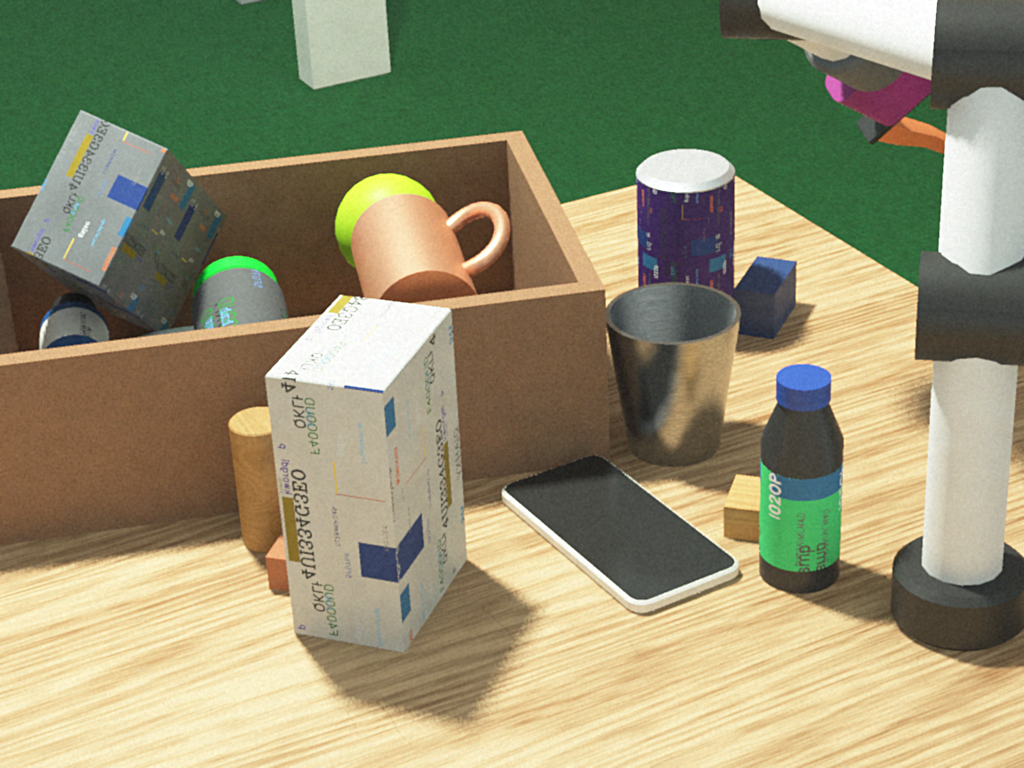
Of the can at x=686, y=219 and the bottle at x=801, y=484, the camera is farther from the can.
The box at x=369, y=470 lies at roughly 1.1 meters from the camera.
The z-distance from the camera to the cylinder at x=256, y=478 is 1.2 meters.
